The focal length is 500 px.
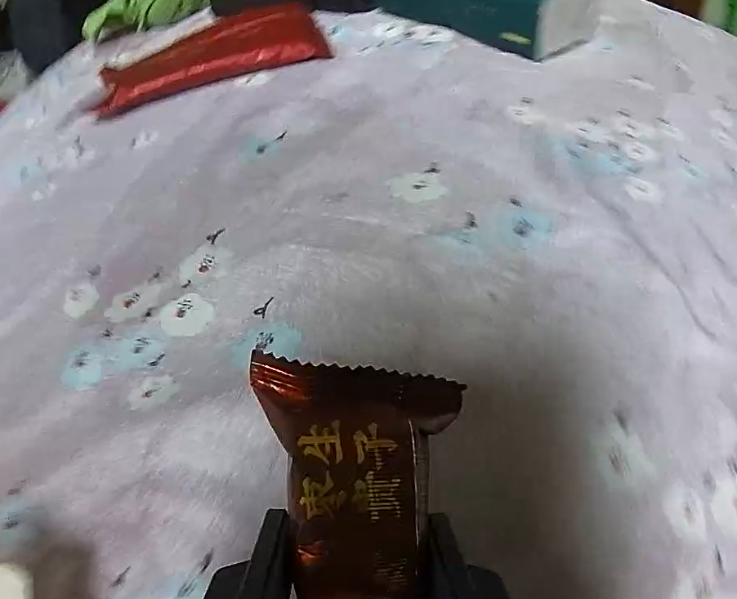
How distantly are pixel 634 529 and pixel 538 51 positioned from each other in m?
0.286

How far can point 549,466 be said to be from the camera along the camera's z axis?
0.145 m

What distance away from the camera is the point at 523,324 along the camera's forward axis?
0.176m

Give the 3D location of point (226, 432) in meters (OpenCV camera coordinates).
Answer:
(-0.048, 0.044, 0.161)

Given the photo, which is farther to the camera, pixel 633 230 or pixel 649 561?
pixel 633 230

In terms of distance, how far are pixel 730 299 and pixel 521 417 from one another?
11.7 centimetres

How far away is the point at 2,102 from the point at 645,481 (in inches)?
47.77

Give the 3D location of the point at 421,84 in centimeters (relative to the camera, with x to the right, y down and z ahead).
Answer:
(3.2, -13.1, 28.3)

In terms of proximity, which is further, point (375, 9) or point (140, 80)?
point (375, 9)

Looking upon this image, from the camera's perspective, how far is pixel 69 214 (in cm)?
24.8

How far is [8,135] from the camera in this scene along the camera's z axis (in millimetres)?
339

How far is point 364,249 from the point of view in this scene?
0.203 meters

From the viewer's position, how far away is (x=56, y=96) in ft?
1.179

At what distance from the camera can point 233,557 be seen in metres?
0.135

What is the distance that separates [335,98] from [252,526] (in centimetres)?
23.5

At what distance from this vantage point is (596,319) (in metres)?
0.175

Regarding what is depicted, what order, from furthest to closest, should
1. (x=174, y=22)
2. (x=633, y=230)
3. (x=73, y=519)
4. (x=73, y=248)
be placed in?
(x=174, y=22) > (x=73, y=248) > (x=633, y=230) > (x=73, y=519)

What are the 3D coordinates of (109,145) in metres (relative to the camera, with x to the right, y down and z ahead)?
(-0.165, -0.108, 0.287)

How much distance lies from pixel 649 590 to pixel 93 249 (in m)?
0.275

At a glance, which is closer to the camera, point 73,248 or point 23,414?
point 23,414

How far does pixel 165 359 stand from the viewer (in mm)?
180

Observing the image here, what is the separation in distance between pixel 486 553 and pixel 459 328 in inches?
3.10

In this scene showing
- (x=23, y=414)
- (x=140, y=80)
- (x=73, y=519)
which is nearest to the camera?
(x=73, y=519)
